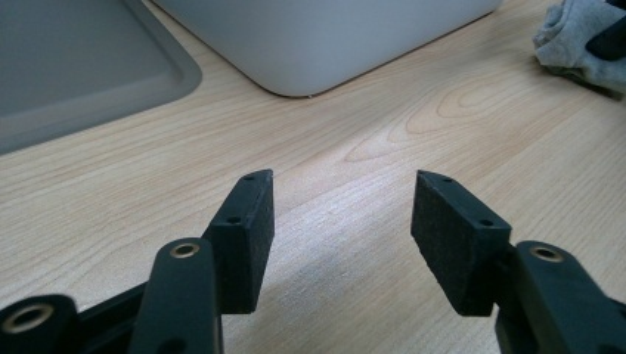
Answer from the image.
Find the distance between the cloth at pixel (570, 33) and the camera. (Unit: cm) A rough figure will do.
Around 22 cm

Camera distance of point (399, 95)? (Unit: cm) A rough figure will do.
Around 21 cm

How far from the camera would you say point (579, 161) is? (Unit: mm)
Around 183 mm

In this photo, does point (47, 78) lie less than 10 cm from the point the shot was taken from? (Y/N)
N

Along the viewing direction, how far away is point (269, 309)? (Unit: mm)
Around 112 mm

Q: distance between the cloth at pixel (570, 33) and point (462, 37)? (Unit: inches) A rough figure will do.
Around 3 in

